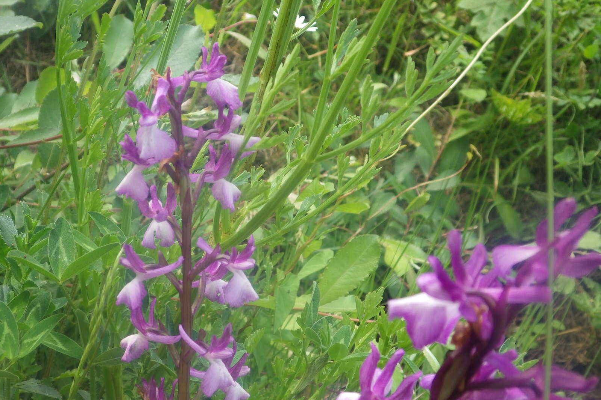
Query: Quick one: depth of the blurred purple flower at (x=558, y=245)?
A: 16.3cm
B: 31.9cm
Result: A
Query: Is point (x=191, y=46) farther from the camera than point (x=399, y=187), or is it the other way around?
A: point (x=191, y=46)
B: point (x=399, y=187)
Result: B
Query: How far is the blurred purple flower at (x=558, y=245) away from the serrated leaf at (x=349, y=267)?
A: 34.1cm
B: 8.8cm
C: 17.3cm
Result: C
Query: Say the depth of the serrated leaf at (x=349, y=267).
A: 22.1cm
B: 33.5cm
Result: B
Query: I want to know how far point (x=433, y=308) is from the camera.
A: 16.5cm
B: 33.5cm
C: 68.1cm
Result: A
